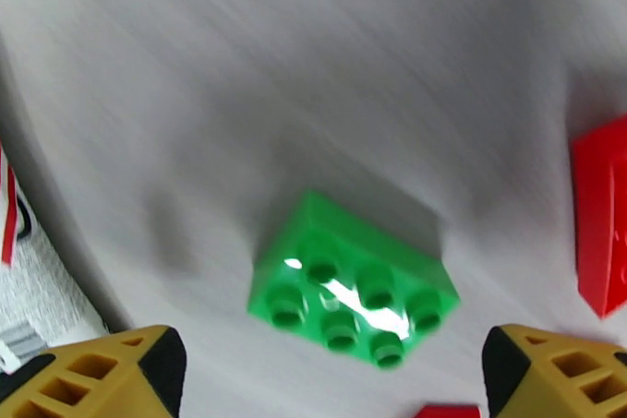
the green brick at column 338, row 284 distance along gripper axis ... 0.4 in
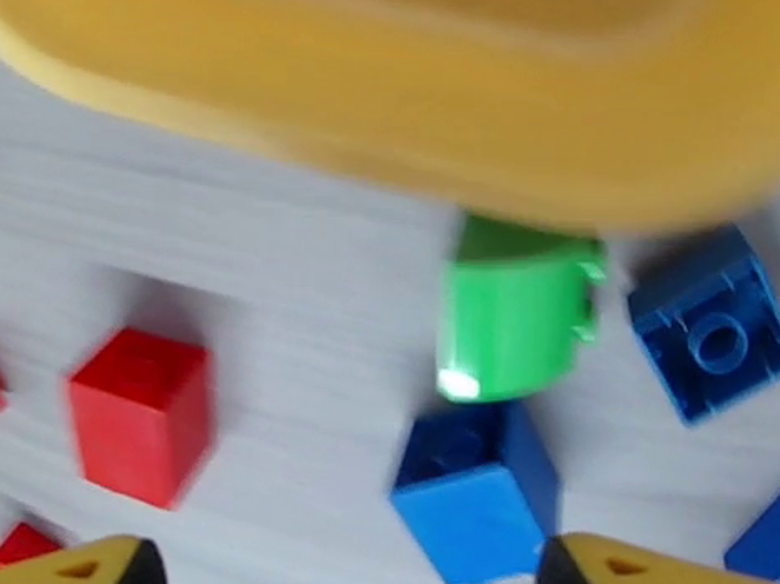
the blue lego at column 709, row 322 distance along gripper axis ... 2.1 in
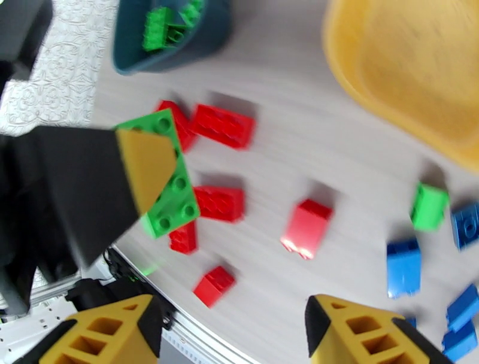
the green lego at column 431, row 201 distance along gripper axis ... 2.5 in
